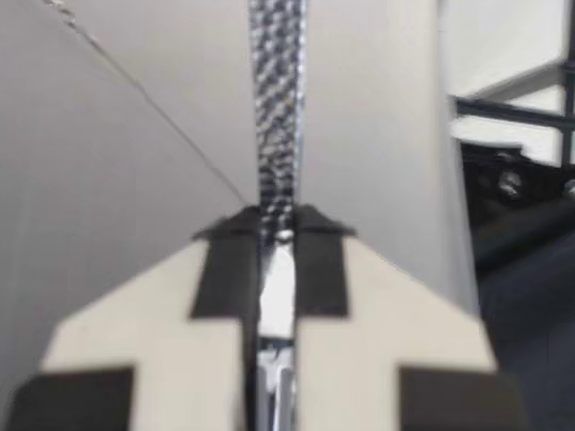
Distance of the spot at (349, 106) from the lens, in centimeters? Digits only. 68.1
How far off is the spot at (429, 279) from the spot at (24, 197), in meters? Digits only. 0.365
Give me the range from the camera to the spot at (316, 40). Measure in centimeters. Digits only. 70.8
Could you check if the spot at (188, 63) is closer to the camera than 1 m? Yes.
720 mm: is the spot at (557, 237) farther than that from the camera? Yes.
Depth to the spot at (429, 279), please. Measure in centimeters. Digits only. 61.8
